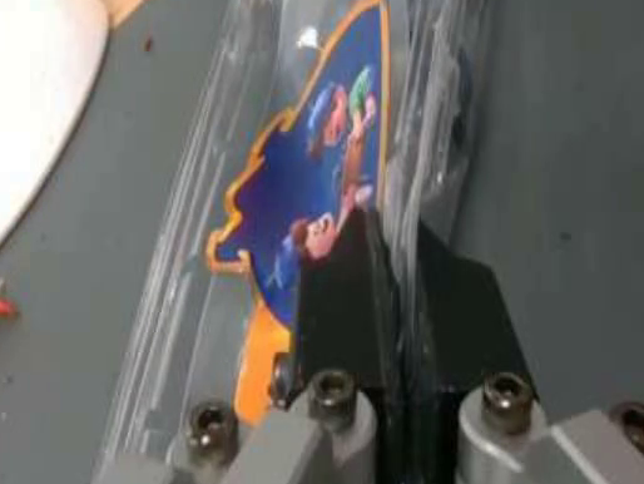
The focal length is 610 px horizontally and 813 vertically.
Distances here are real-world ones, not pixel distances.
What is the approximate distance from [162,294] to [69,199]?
0.129 meters

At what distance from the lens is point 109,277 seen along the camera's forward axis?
26.6 centimetres

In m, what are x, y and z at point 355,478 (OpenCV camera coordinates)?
(0.005, 0.026, 0.088)

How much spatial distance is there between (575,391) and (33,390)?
0.230 m

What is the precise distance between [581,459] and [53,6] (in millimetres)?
364

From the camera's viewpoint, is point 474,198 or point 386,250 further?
point 474,198

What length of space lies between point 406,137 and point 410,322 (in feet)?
0.146

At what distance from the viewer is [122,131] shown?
325 millimetres

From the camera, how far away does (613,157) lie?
136mm

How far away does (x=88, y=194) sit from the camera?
0.317 m

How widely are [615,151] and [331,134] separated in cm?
7.3

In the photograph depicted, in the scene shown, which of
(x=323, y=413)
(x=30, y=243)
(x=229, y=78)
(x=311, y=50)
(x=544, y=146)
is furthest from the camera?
(x=30, y=243)

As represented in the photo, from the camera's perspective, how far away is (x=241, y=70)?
0.260m

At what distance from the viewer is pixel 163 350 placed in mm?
215

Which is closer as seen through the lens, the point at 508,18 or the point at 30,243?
the point at 508,18

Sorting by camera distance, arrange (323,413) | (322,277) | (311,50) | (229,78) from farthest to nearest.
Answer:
1. (229,78)
2. (311,50)
3. (322,277)
4. (323,413)

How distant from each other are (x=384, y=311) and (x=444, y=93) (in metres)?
0.058

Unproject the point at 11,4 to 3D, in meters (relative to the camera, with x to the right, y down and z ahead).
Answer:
(-0.170, -0.098, 0.330)

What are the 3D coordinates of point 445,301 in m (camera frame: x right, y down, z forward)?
(0.022, 0.008, 0.109)

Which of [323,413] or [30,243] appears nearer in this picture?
[323,413]

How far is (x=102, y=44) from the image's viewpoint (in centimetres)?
39.4

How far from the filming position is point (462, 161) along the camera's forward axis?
0.525 feet

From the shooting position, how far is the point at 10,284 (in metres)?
0.331
